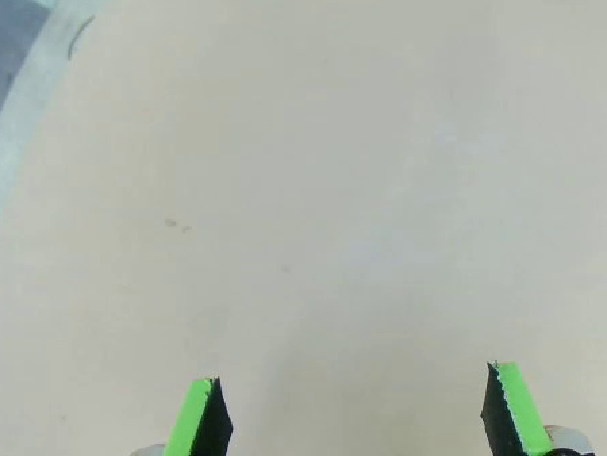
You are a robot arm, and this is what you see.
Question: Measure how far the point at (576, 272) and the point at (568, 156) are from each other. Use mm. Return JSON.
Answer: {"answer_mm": 80}

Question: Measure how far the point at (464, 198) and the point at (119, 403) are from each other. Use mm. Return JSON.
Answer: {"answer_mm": 302}

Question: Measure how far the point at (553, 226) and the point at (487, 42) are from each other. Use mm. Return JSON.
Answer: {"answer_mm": 139}

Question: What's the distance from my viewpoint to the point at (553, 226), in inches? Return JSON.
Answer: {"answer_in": 11.7}

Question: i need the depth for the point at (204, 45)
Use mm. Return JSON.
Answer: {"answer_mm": 363}

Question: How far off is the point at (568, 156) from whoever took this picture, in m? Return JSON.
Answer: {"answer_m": 0.300}

